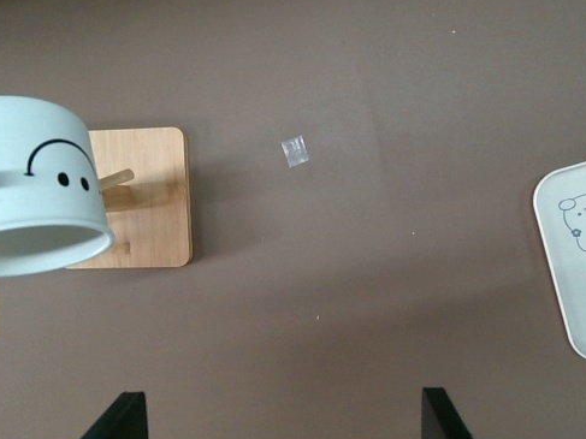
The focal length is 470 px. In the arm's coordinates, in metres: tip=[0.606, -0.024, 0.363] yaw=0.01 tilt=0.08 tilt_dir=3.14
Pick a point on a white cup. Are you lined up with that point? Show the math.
White cup: pixel (19, 203)
Going straight down, the gripper lands at: (335, 250)
Gap right in the image: about -0.156 m
Gap up in the image: about 0.069 m
Image right, in the arm's axes = (cos(yaw), sin(yaw)) = (cos(0.01), sin(0.01)) = (1.000, 0.010)
Image up, in the arm's axes = (-sin(yaw), cos(yaw)) = (-0.010, 1.000)
Move = gap right * image right + gap up * image up = -0.156 * (1.000, 0.010) + 0.069 * (-0.010, 1.000) = (-0.157, 0.067) m
Target = tip + move = (0.606, -0.024) + (-0.157, 0.067) = (0.449, 0.043) m
Length of the move = sqrt((-0.157)^2 + 0.067^2) = 0.171 m
Lined up (within 0.02 m)? 0.171 >= 0.02, so no
